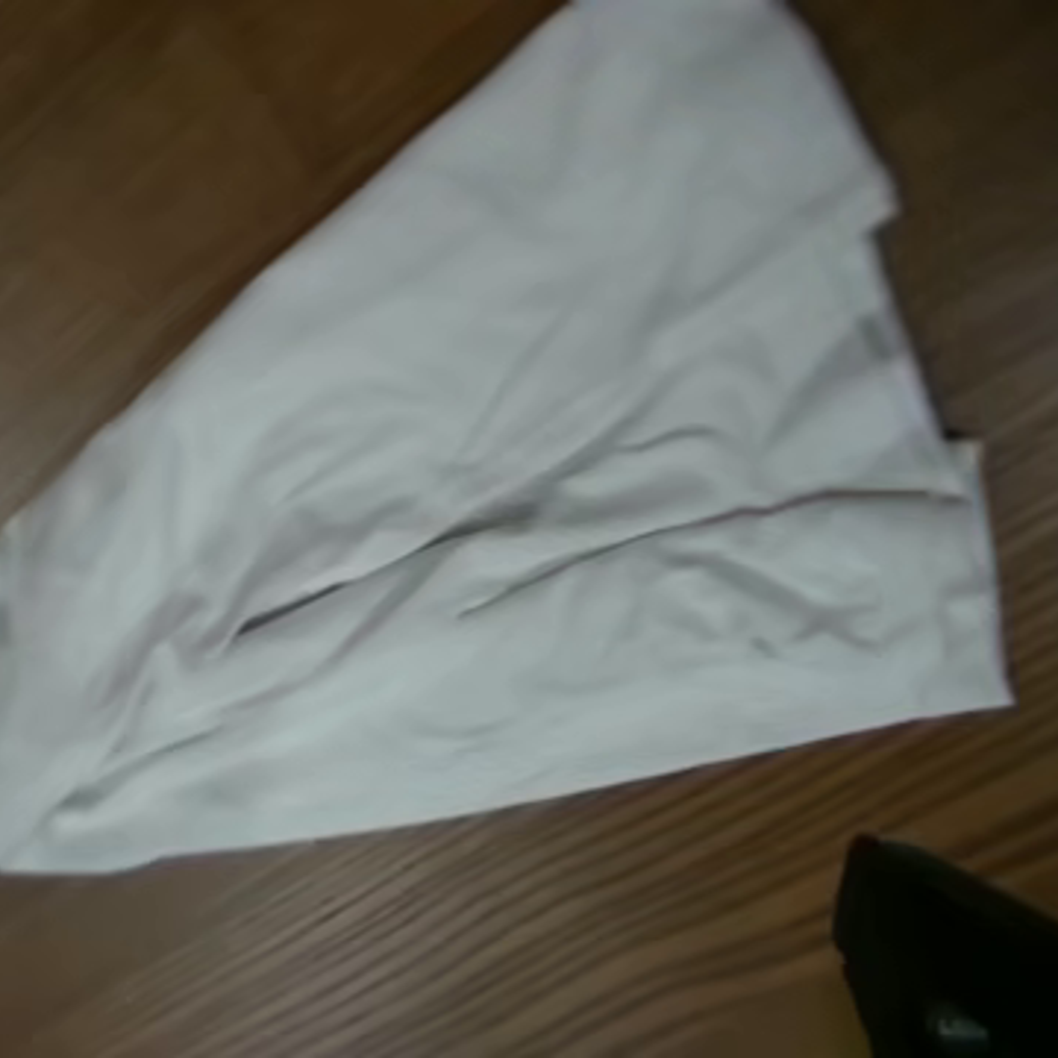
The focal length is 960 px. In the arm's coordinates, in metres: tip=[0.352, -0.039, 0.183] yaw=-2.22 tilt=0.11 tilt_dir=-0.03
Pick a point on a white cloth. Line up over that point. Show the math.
White cloth: at (515, 533)
Where the gripper would land: (446, 425)
Error right in the picture ≈ 0.022 m
Error up in the picture ≈ -0.032 m
Picture right, in the arm's axes = (cos(yaw), sin(yaw)) = (cos(-2.22), sin(-2.22)) = (-0.605, -0.797)
Picture up, in the arm's axes = (-sin(yaw), cos(yaw)) = (0.797, -0.605)
Move = error right × picture right + error up × picture up = 0.022 × (-0.605, -0.797) + (-0.032) × (0.797, -0.605) = (-0.039, 0.002) m
Goal = tip + move = (0.352, -0.039) + (-0.039, 0.002) = (0.313, -0.037) m
Length of the move = √((-0.039)² + 0.002²) = 0.039 m
Lined up to begin with (within 0.02 m)? 0.039 ≥ 0.02, so no
